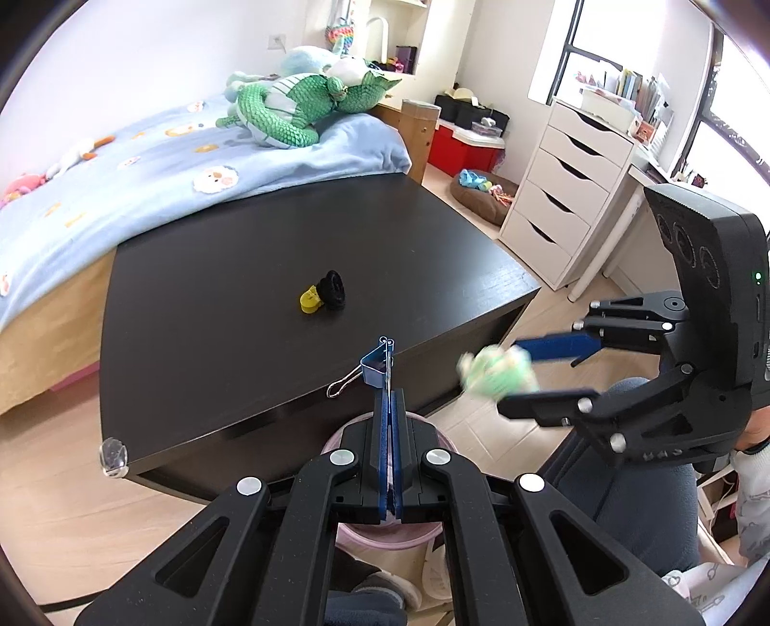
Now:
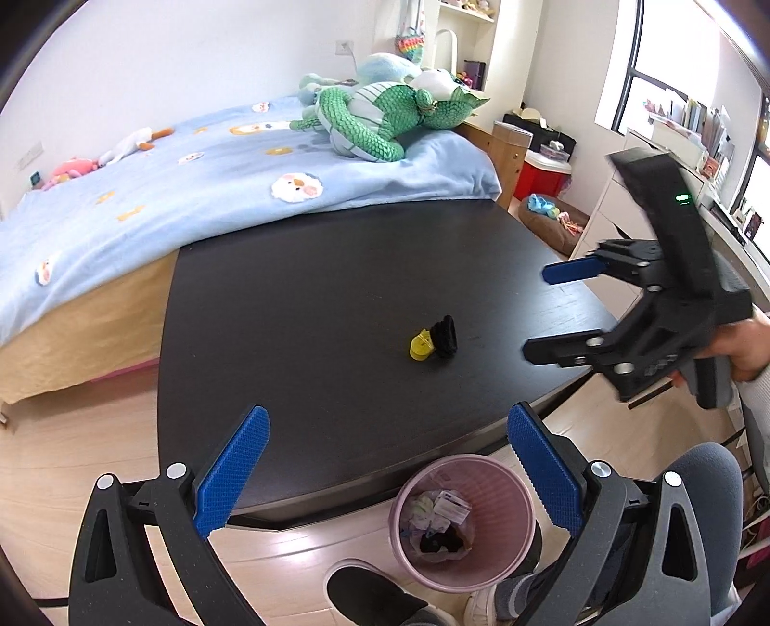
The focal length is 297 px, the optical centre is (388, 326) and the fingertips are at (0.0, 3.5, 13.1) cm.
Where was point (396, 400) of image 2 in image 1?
[287, 349]
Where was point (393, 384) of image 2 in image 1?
[286, 335]
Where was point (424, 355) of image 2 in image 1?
[313, 307]
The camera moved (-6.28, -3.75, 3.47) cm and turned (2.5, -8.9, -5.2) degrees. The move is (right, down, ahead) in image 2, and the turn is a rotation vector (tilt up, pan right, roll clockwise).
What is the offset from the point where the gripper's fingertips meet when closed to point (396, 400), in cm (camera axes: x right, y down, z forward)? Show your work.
Match in image 1: (287, 349)
Lens distortion: too large to triangulate
Estimated depth ≈ 25.0 cm
Right of the camera ≈ 0.7 cm
Down from the camera ≈ 6.4 cm
From the fingertips = (right, down, depth) - fingertips = (0.7, 6.4, 25.0) - (0.0, 3.5, 13.1) = (0.7, 2.9, 11.9) cm
Between the fingers? no
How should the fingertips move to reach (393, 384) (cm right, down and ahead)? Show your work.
Match in image 1: (286, 335)
Lens distortion: too large to triangulate
Estimated depth ≈ 26.1 cm
Right of the camera = (x - centre x) × depth / focal length = (393 - 388) × 26.1 / 297 = 0.4 cm
Down from the camera = (y - centre y) × depth / focal length = (384 - 326) × 26.1 / 297 = 5.1 cm
From the fingertips = (right, down, depth) - fingertips = (0.4, 5.1, 26.1) - (0.0, 3.5, 13.1) = (0.4, 1.6, 13.0) cm
Between the fingers? no
